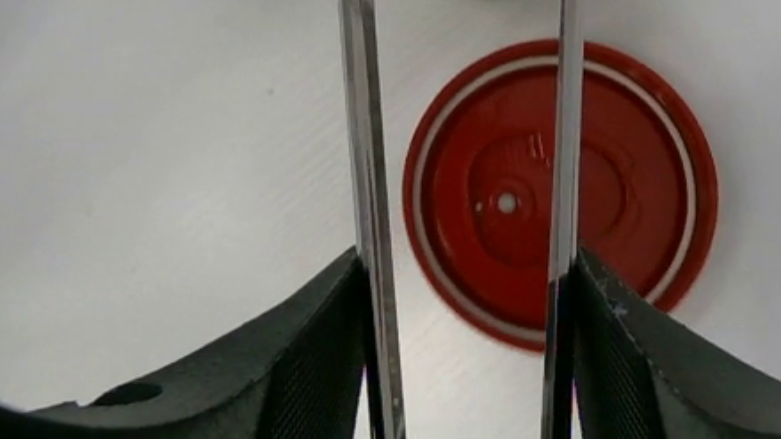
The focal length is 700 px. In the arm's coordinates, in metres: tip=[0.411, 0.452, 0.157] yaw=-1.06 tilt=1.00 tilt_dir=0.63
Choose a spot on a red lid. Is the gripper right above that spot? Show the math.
Red lid: pixel (477, 166)
Going straight down, the gripper lands at: (524, 250)
Gap right in the picture: about -0.018 m
Gap up in the picture: about 0.032 m
Picture right, in the arm's axes = (cos(yaw), sin(yaw)) = (cos(-1.06), sin(-1.06)) = (0.489, -0.872)
Picture up, in the arm's axes = (-sin(yaw), cos(yaw)) = (0.872, 0.489)
Move = gap right * picture right + gap up * picture up = -0.018 * (0.489, -0.872) + 0.032 * (0.872, 0.489) = (0.019, 0.031) m
Goal = tip + move = (0.411, 0.452) + (0.019, 0.031) = (0.430, 0.483) m
Length of the move = sqrt(0.019^2 + 0.031^2) = 0.036 m
Lined up (within 0.02 m)? 0.036 >= 0.02, so no
